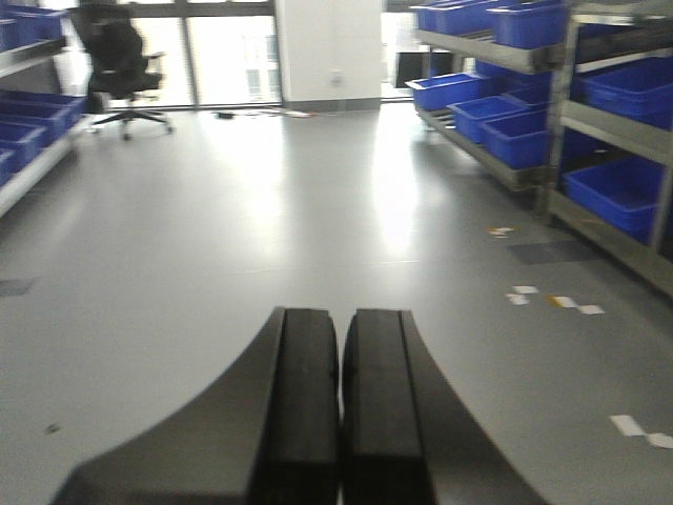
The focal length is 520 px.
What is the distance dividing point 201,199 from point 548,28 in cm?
177.2

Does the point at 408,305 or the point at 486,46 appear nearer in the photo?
the point at 408,305

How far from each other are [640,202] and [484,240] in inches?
23.54

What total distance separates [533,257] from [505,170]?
53.8cm

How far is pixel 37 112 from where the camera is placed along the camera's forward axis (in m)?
3.034

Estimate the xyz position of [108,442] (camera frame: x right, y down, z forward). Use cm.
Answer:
(-51.1, 50.9, 125.0)

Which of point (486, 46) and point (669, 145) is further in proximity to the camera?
point (486, 46)

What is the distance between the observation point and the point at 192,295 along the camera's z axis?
1.830 meters

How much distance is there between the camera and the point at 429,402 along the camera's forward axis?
87mm

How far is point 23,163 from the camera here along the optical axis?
2453mm

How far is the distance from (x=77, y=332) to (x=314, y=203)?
128.1 centimetres

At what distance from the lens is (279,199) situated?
8.725 ft

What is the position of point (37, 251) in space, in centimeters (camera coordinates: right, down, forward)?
(-117.2, 9.4, 214.9)

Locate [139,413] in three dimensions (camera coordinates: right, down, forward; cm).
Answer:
(-46.6, 46.8, 132.5)

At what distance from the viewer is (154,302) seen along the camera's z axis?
1.789 m

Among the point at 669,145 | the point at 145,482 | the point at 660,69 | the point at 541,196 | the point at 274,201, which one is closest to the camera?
the point at 145,482

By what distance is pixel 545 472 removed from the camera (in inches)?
46.23

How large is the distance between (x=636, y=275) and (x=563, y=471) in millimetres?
1061

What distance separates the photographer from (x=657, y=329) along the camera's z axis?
1630 millimetres

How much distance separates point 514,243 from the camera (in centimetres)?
218.8

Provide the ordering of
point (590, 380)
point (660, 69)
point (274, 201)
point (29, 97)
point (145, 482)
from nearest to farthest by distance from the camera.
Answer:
point (145, 482) → point (590, 380) → point (660, 69) → point (274, 201) → point (29, 97)

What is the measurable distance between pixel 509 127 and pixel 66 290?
2093 millimetres

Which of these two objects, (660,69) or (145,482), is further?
(660,69)
